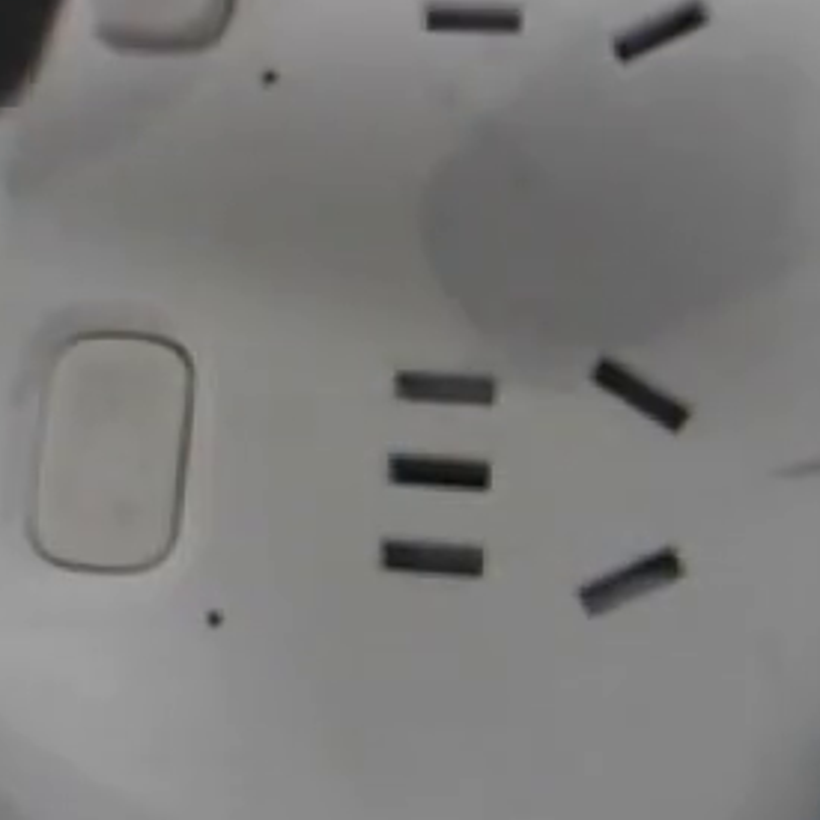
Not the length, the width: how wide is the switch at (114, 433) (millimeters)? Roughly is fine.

around 11 mm

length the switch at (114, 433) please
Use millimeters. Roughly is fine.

around 18 mm

